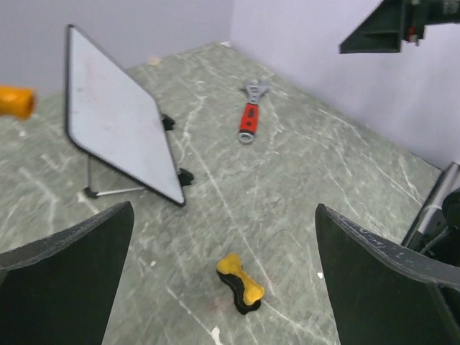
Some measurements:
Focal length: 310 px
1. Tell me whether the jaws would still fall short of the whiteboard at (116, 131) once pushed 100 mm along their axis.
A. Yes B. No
A
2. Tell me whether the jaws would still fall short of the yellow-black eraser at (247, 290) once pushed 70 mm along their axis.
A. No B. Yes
A
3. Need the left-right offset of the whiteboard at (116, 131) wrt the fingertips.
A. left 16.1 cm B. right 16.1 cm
A
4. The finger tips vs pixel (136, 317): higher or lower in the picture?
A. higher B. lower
A
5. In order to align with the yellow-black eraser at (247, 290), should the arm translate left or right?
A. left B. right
B
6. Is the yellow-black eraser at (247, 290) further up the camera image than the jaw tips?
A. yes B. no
B
